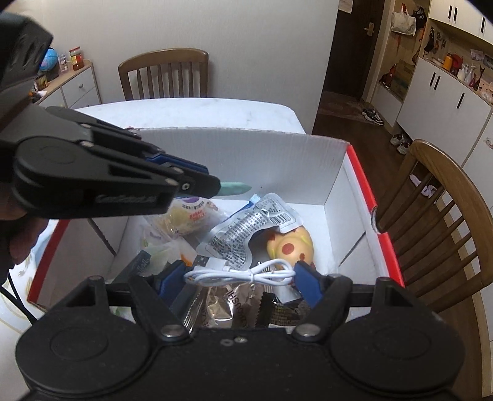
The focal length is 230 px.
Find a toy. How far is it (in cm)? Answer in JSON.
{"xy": [293, 245], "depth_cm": 21.0}
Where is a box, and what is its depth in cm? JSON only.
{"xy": [317, 174], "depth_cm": 27.3}
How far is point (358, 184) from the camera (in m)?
0.21
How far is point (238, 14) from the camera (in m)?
0.77
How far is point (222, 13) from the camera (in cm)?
77.1
